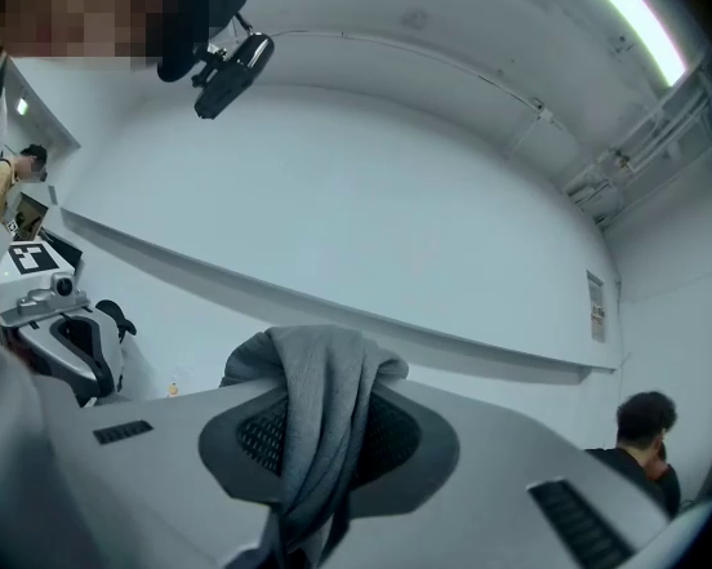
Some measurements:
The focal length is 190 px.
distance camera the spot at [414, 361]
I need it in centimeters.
It's roughly 85.9 cm from the lens.
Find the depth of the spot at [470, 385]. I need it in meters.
Its depth is about 0.868 m.
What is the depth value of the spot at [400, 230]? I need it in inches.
Depth: 33.8 in.
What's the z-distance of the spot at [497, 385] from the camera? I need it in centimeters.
I'd say 89.0 cm.
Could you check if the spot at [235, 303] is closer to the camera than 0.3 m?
No
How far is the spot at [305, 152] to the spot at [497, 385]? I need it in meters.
1.640 m
